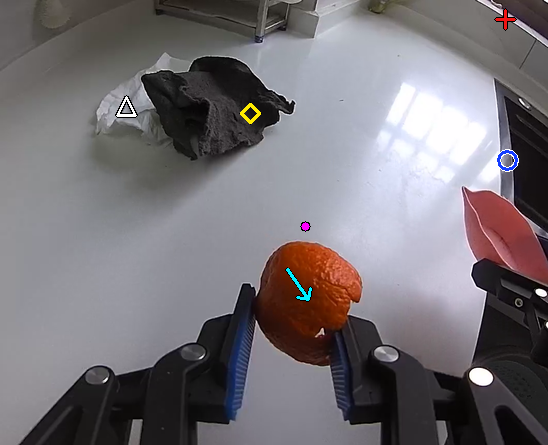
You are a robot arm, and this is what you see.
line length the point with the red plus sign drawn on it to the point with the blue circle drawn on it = 41.4 cm
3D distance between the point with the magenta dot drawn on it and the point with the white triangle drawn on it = 21.9 cm
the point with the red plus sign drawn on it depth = 44.6 cm
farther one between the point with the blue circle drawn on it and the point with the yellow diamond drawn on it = the point with the blue circle drawn on it
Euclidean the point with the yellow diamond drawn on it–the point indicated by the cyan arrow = 23.8 cm
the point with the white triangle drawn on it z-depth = 28.6 cm
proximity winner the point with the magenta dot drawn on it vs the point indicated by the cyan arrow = the point indicated by the cyan arrow
